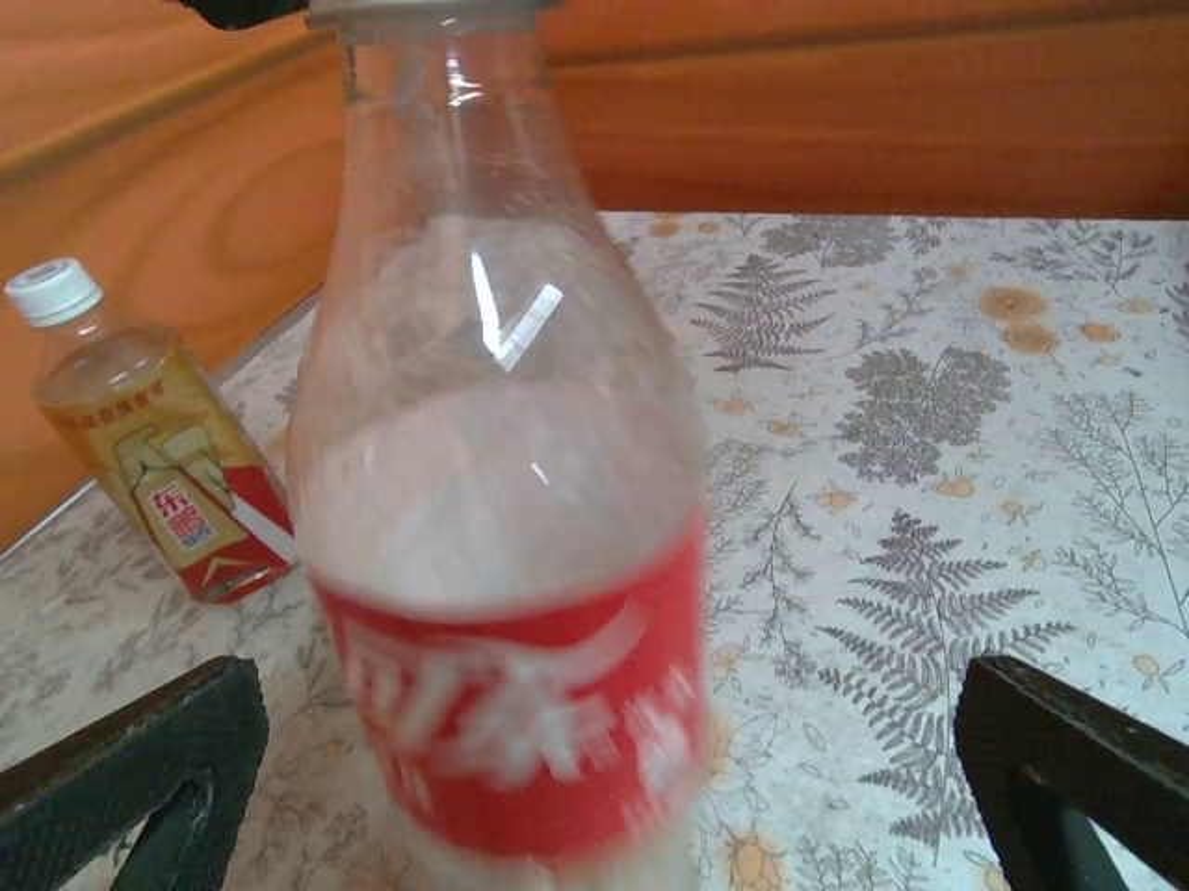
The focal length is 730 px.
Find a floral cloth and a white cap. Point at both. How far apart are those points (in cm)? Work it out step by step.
Floral cloth: pixel (948, 400), depth ≈ 41.1 cm
White cap: pixel (51, 292), depth ≈ 29.3 cm
Gap across the image ≈ 42.5 cm
Depth gap = 41.1 − 29.3 = 11.8 cm
Distance = √(gap across the image² + depth gap²) = √(42.5² + 11.8²) = 44.1 cm
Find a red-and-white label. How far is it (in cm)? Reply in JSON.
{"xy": [539, 734], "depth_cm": 12.0}
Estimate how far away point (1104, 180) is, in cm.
54.8
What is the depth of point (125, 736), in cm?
7.2
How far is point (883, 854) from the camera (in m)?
0.25
